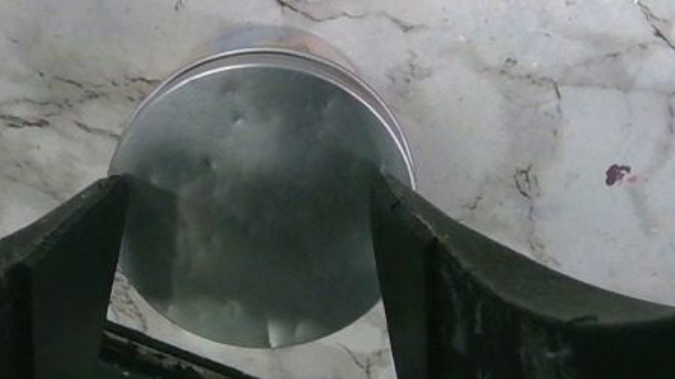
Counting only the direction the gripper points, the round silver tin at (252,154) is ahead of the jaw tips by 0.7 cm.
